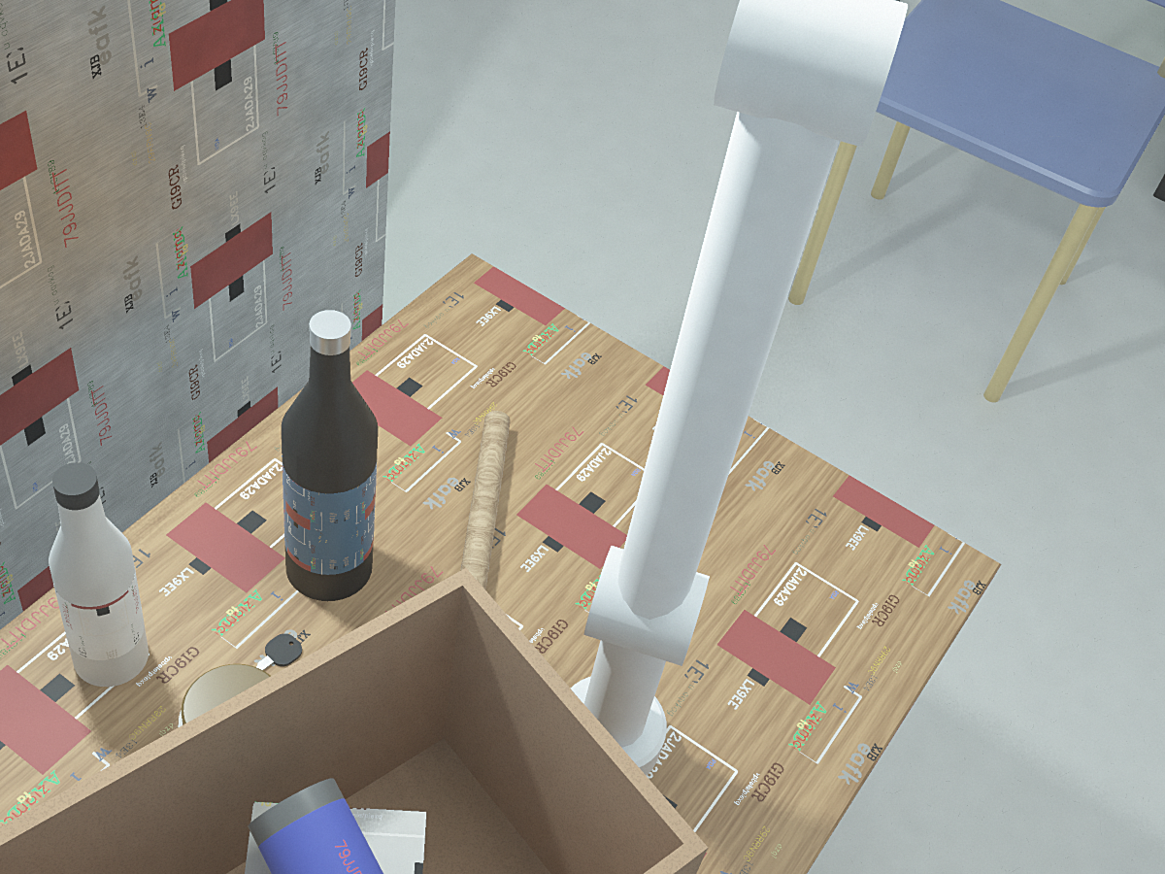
[INFO] the key at pixel [281, 652]–the bottle at pixel [329, 471] distance (inches): 7.3
[INFO] real distance the spot at pixel [632, 691] to the spot at pixel [474, 657] (inches): 5.0
[INFO] the bottle at pixel [329, 471] observed depth (inches): 43.9
[INFO] lens-to-spot at pixel [474, 657] distance (inches): 41.3
[INFO] camera-to-spot at pixel [632, 691] distance (inches): 42.8
[INFO] farther item, the spot at pixel [527, 873] vs the spot at pixel [21, 582]: spot at pixel [21, 582]
[INFO] estimated depth of the key at pixel [281, 652] (inches): 47.4
[INFO] the spot at pixel [98, 727] depth from viewpoint (inches): 44.9
